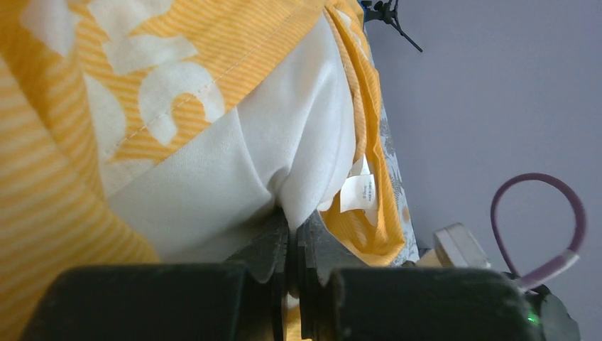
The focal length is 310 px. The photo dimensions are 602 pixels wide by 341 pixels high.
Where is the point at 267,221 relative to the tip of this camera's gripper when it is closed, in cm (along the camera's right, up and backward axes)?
(-1.1, 0.0, 2.9)

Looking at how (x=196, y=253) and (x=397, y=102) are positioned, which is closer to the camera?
(x=196, y=253)

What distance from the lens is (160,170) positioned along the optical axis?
4.00 inches

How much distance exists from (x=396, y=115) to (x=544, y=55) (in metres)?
0.304

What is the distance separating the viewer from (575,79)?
557 millimetres

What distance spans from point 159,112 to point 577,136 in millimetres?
739

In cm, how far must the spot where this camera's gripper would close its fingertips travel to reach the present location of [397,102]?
68.0

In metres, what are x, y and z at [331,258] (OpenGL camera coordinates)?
(0.008, -0.023, -0.082)

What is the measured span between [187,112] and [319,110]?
5.7 centimetres

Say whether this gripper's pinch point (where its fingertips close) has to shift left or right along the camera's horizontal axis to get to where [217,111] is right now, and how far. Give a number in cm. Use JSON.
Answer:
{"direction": "left", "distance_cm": 2.9}

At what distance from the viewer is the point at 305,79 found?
0.454 feet

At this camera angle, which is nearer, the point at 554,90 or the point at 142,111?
the point at 142,111

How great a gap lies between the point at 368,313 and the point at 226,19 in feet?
0.415

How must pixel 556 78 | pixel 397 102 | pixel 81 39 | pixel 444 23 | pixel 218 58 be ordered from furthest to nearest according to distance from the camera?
pixel 397 102
pixel 444 23
pixel 556 78
pixel 218 58
pixel 81 39

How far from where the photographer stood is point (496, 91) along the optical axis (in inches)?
24.85

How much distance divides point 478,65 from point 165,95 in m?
0.710

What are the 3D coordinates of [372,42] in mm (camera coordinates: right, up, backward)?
(174, 327, -759)

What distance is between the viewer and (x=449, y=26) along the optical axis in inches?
25.77

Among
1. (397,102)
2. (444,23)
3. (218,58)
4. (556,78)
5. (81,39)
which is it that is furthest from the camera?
(397,102)

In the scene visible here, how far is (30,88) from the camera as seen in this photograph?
8.3 cm

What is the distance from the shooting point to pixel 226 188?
11.2cm

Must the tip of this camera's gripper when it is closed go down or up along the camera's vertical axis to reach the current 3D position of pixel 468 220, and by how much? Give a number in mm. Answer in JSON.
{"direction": "down", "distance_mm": 93}

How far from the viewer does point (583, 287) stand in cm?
61.7

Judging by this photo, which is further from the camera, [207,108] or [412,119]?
[412,119]

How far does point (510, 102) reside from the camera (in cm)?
62.2

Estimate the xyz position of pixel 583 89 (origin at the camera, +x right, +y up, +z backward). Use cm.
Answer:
(51.4, 15.5, -55.3)

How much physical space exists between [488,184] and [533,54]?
0.896ft
